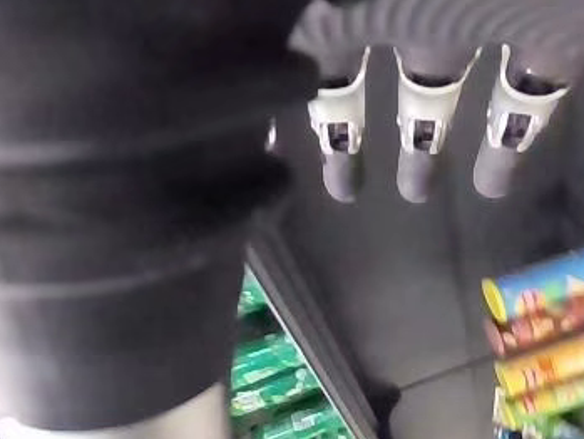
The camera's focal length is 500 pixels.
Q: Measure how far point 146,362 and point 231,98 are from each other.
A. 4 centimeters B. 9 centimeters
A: A
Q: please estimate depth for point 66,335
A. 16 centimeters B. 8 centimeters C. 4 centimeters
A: B
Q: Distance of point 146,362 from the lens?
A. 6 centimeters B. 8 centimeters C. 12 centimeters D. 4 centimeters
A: B
